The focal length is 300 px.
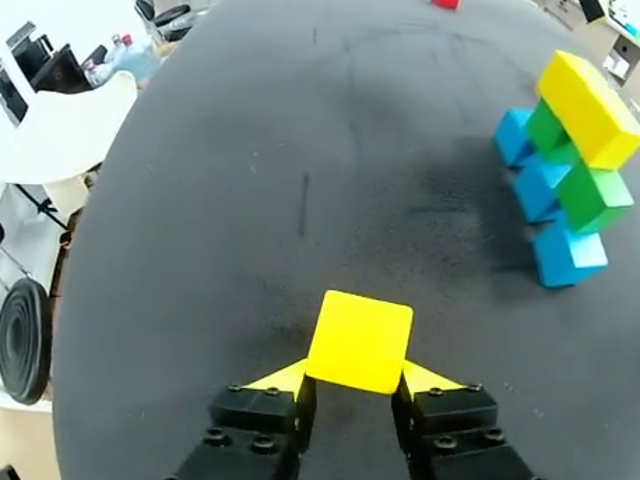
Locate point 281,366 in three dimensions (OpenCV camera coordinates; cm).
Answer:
(-1.9, 6.0, 13.0)

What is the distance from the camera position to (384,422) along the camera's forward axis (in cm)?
11.5

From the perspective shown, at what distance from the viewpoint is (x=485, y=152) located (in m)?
0.177

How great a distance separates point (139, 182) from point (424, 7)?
420mm

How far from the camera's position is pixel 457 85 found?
212 millimetres

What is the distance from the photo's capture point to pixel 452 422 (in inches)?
2.39

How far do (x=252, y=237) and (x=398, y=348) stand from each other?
0.330 feet

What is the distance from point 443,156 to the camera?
0.176 metres

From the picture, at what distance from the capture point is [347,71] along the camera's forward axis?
0.735 feet

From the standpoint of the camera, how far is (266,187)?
0.571ft

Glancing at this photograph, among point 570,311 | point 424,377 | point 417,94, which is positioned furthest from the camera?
point 417,94

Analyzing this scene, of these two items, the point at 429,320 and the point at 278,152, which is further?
the point at 278,152

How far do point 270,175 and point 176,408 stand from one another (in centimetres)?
14.5

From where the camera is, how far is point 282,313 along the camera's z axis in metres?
0.141

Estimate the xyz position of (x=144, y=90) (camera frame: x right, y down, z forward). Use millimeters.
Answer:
(-196, -163, 249)

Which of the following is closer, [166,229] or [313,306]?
[313,306]

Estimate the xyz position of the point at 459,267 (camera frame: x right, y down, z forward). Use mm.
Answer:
(73, 14, 144)

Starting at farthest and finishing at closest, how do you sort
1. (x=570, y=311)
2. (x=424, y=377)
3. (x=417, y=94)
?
(x=417, y=94) > (x=570, y=311) > (x=424, y=377)

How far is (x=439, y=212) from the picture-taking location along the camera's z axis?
0.519 feet

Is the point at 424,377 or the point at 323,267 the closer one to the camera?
the point at 424,377

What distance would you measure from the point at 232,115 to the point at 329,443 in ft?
0.736

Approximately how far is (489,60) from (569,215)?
22.8cm

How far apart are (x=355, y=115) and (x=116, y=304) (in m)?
0.205
